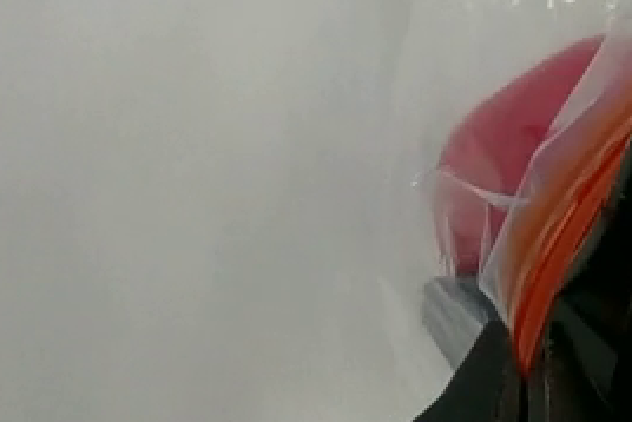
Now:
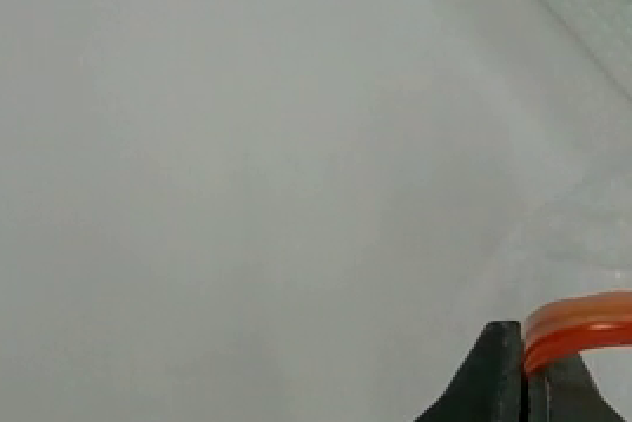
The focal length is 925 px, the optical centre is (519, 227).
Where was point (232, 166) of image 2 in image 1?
[182, 19]
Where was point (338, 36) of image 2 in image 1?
out of view
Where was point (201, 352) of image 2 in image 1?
[139, 215]
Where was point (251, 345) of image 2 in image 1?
[193, 212]
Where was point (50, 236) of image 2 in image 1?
out of view
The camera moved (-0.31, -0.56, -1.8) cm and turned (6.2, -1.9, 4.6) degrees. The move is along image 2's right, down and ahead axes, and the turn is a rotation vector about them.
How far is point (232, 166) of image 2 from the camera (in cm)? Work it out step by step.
Same point in image 1: (182, 19)
Lens distortion: small
Corrected for the turn = (182, 19) rotated by (-6.2, 1.9, -4.6) degrees = (210, 149)
Parallax in x = 210 - 232 = -22 px
Pixels from centre = 210 - 519 = -309 px
Depth = (focal length * move right - pixels from centre * move ahead) / parallax = (925 * (-0.31) - (-309) * (-1.8)) / (-22) = (-286.75 - 556.2) / (-22) = -842.95 / (-22) = 38.3 cm
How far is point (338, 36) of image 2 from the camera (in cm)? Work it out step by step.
Same point in image 1: out of view, so can't triangulate
Depth: about 43.7 cm
